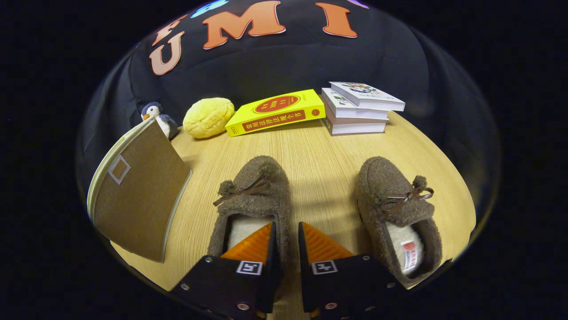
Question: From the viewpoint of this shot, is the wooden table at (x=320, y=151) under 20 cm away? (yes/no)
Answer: no

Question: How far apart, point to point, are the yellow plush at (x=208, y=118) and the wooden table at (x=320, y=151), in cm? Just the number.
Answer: 30.1

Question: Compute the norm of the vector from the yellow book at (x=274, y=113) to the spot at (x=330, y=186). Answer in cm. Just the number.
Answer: 23.1

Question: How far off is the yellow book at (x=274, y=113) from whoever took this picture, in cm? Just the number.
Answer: 32.5

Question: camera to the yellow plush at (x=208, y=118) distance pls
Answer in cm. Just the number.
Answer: 32.8

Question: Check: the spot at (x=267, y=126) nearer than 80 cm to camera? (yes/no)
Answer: yes

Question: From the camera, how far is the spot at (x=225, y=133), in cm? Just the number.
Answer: 39.7

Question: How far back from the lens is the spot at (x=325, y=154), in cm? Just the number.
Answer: 28.4

